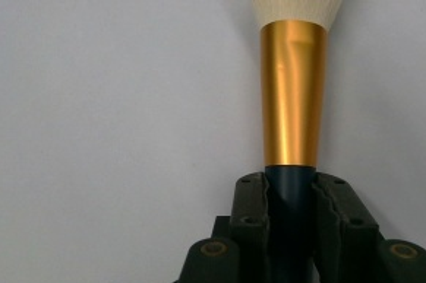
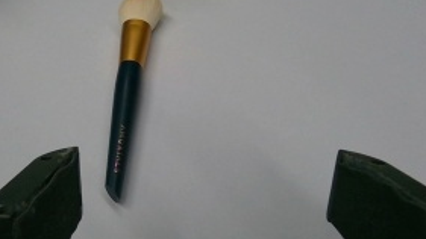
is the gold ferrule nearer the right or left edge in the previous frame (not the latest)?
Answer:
right
